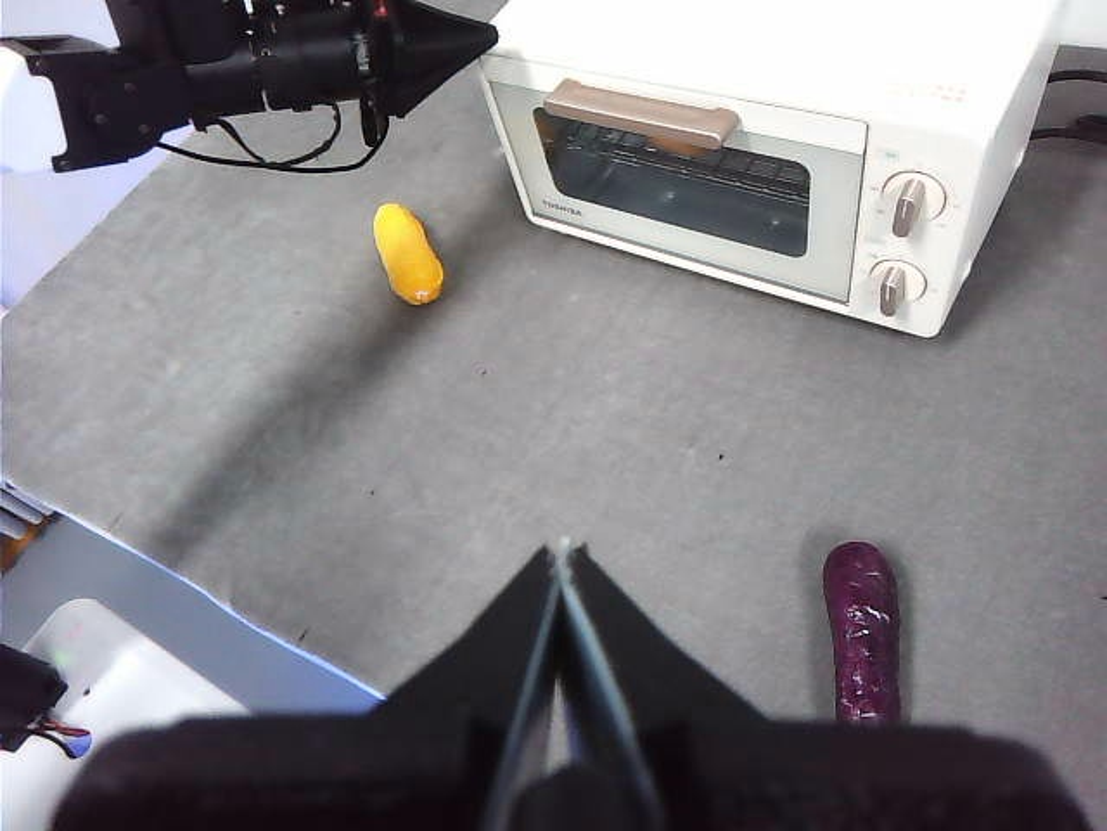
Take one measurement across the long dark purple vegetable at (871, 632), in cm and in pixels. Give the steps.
True size ≈ 3.8 cm
Endpoints: (832, 637), (899, 630)
Size in pixels = sqrt((899 - 832)^2 + (637 - 630)^2) = 67 px
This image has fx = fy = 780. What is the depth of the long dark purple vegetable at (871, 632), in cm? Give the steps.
Distance = focal length * true size / size in pixels = 780 * 3.8 / 67 = 44.2 cm
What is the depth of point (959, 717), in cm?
45.4
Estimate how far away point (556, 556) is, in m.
0.13
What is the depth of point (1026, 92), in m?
0.49
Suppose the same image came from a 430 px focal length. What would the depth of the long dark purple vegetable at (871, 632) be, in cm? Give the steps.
Distance = focal length * true size / size in pixels = 430 * 3.8 / 67 = 24.4 cm
